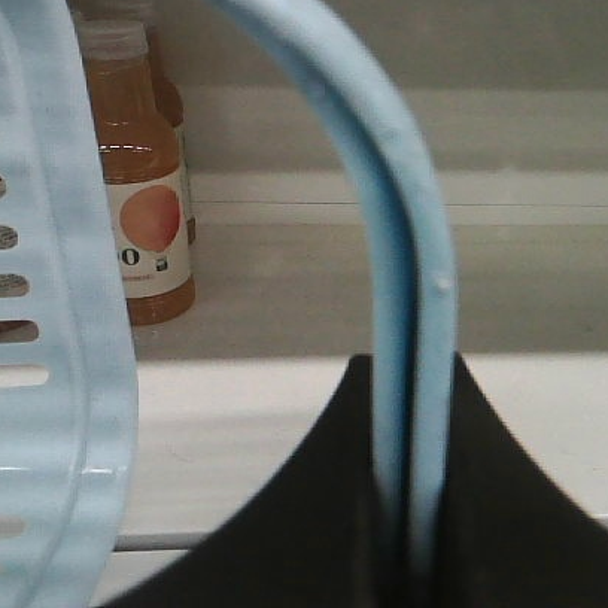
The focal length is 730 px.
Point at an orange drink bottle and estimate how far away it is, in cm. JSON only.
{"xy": [140, 184], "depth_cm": 42.6}
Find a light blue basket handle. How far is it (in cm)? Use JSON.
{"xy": [398, 219], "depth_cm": 8.9}
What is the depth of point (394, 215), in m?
0.089
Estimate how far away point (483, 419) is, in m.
0.092
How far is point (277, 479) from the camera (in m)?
0.080
